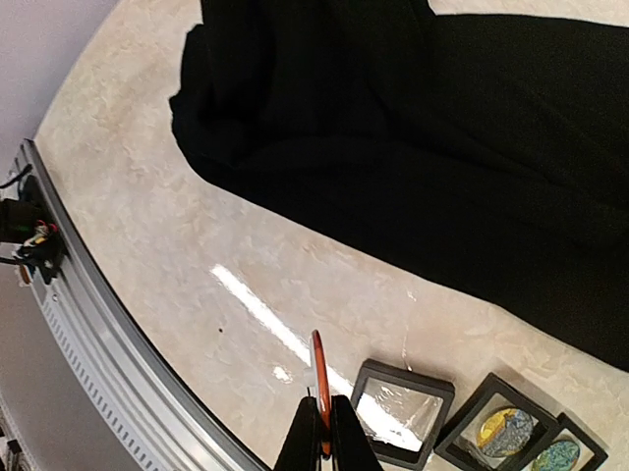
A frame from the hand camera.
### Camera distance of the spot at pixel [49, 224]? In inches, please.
Around 13.8 inches.

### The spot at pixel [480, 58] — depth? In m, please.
About 0.224 metres from the camera.

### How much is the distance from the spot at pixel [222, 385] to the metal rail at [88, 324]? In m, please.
It comes to 0.198 metres.

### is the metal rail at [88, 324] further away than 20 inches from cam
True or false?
false

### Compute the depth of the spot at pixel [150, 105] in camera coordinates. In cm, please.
32.7 centimetres or so.

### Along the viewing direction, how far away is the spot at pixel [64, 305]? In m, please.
The depth is 0.343 metres.

